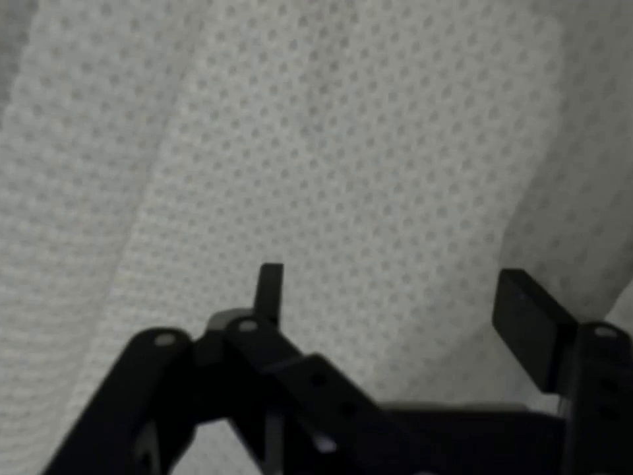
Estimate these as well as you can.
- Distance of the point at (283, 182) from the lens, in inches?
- 7.8 inches
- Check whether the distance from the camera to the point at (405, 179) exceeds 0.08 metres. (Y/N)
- Y
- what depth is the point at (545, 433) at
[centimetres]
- 8.9 centimetres
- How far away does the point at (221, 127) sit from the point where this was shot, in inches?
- 7.7 inches
